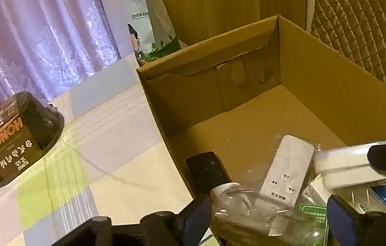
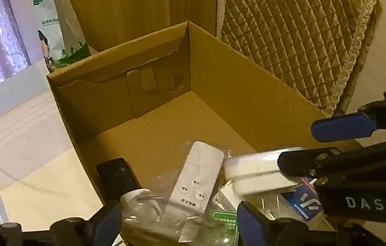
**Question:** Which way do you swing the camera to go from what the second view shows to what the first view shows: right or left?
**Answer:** Left

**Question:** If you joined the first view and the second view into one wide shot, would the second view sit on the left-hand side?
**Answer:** No

